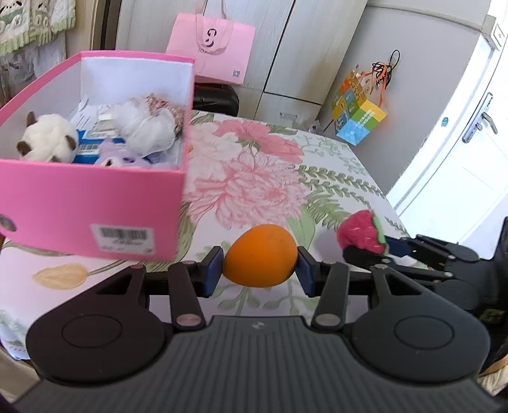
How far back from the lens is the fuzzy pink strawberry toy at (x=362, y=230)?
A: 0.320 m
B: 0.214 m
B

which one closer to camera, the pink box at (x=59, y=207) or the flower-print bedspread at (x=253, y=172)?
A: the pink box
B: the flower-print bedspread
A

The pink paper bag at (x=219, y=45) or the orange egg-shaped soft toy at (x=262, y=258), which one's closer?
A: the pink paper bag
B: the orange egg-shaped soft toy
B

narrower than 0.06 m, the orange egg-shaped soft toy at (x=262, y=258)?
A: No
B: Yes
B

